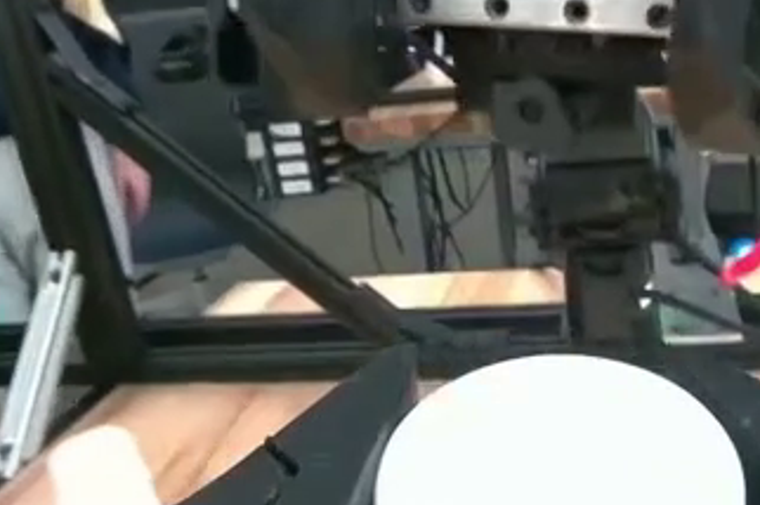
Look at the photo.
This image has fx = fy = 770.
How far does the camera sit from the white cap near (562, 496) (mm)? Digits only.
77

